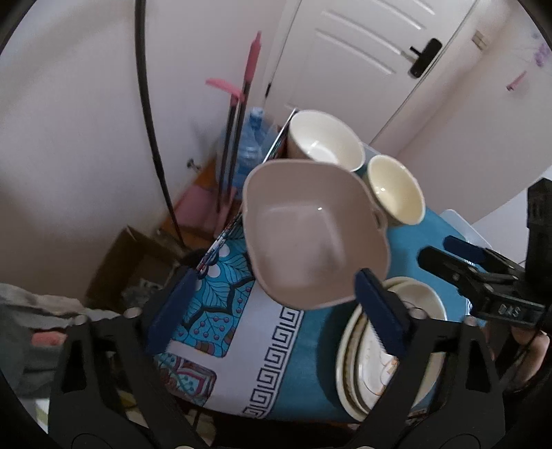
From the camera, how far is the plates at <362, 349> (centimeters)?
About 18.4 centimeters.

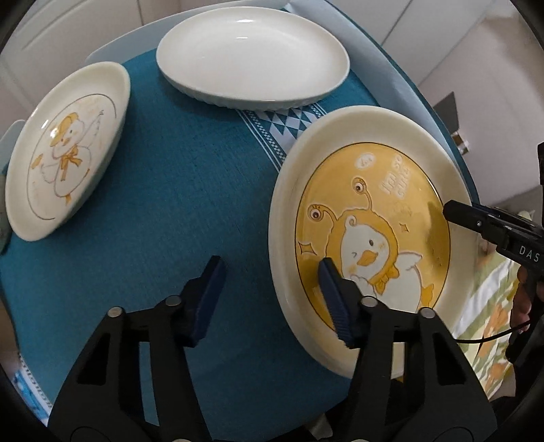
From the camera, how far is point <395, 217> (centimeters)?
About 14.6 centimeters.

